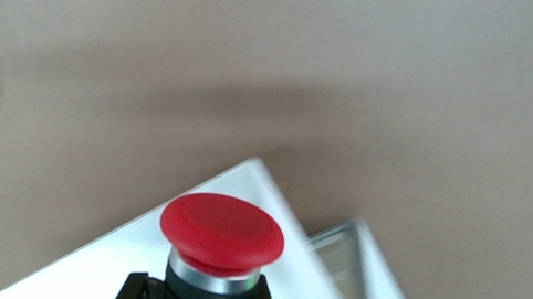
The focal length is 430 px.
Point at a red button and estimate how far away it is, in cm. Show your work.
Position in the image: (222, 236)
Edge pixels: (160, 220), (282, 251)
Apparent size = √((282 − 160)² + (251 − 220)²) = 126 px
Real size ≈ 3.9 cm
Depth = focal length × real size / apparent size = 430 × 3.9 / 126 = 13.3 cm
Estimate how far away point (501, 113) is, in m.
0.36
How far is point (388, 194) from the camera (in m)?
0.40
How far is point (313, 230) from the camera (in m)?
0.43
